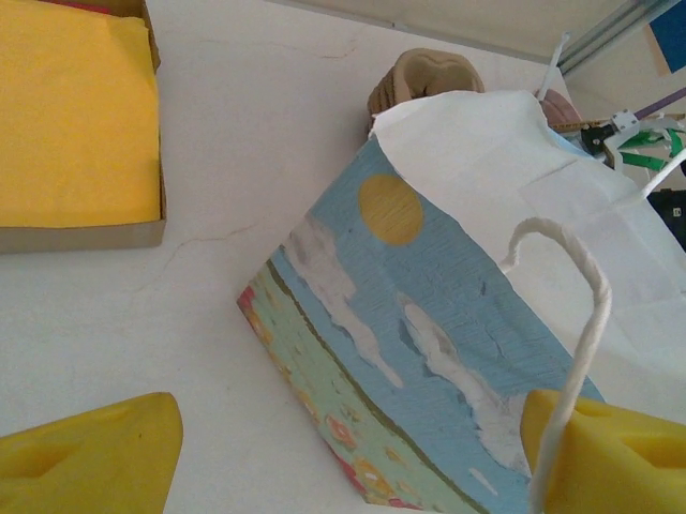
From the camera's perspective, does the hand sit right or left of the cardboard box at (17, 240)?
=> right
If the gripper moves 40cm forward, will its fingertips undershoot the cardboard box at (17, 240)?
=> no
